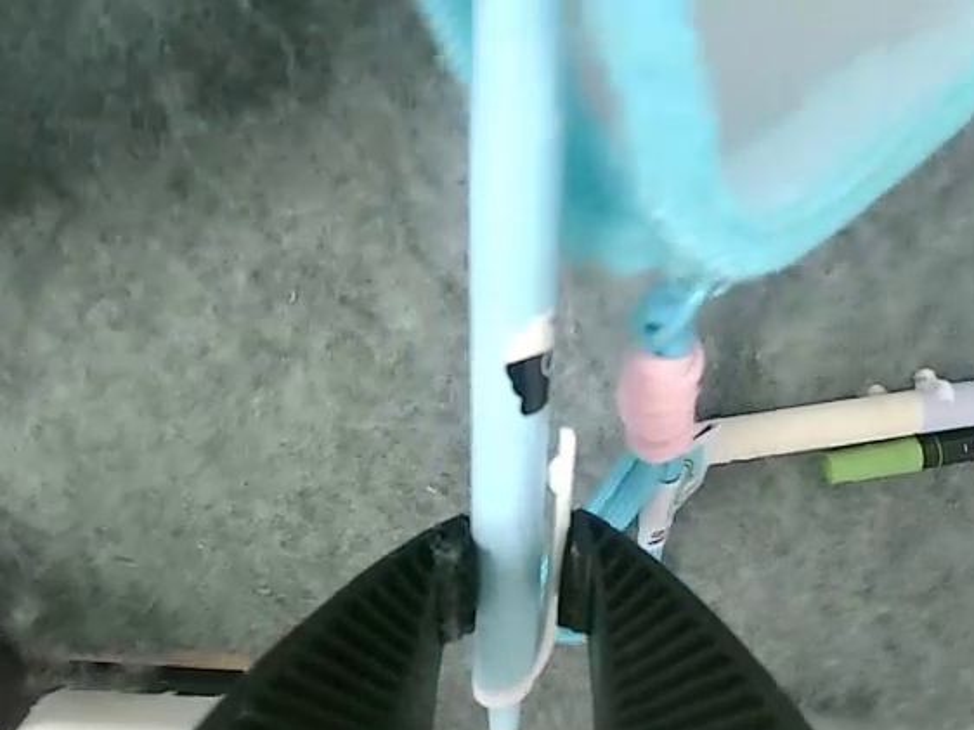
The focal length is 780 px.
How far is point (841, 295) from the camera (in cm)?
20.5
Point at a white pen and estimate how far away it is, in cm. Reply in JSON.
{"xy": [831, 422], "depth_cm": 21.2}
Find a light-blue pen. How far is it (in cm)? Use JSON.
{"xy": [515, 260], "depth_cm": 10.0}
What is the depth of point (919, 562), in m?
0.24
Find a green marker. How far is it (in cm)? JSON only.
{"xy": [971, 446], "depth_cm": 21.4}
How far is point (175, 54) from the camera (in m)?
0.17
